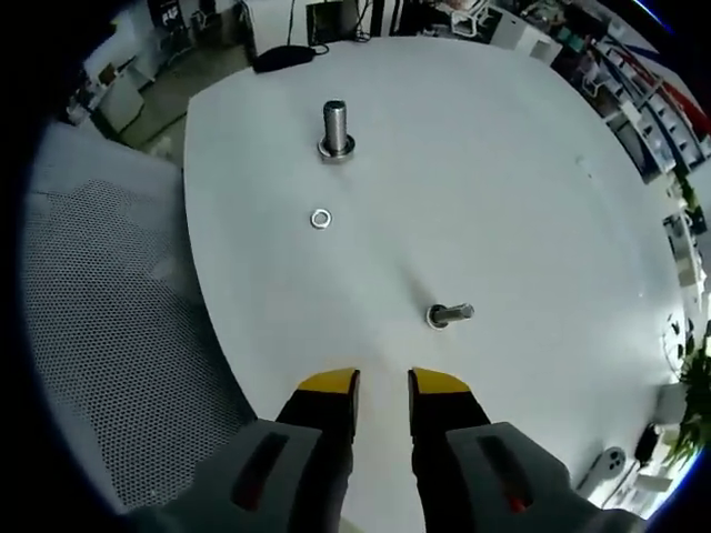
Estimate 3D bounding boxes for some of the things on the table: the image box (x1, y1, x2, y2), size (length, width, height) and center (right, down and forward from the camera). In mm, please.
silver metal bolt: [425, 303, 474, 330]; [19, 11, 61]; [63, 35, 151] mm
silver metal bolt: [318, 100, 356, 162]; [35, 23, 66]; [-21, -117, 188] mm

